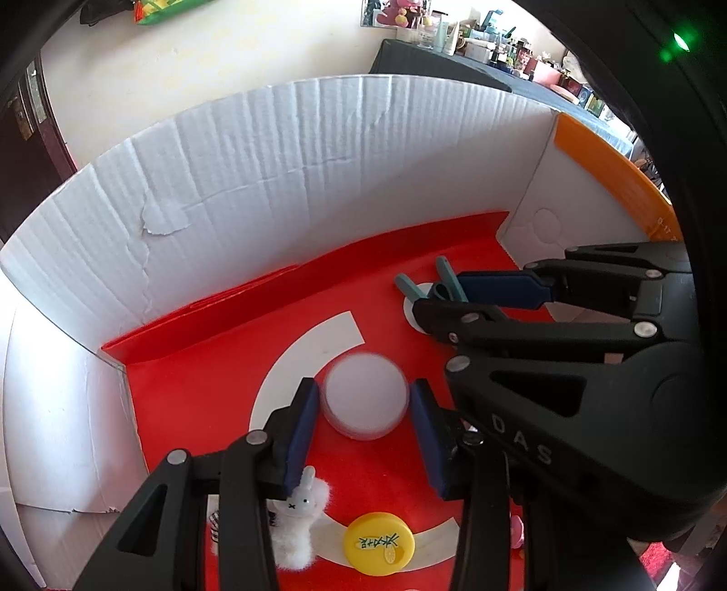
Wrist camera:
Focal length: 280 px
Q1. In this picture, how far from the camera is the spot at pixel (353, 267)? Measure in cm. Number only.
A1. 14.5

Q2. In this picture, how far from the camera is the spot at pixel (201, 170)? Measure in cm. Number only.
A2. 7.2

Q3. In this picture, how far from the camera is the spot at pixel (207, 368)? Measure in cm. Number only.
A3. 12.5

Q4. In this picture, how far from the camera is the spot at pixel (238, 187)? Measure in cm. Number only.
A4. 8.5

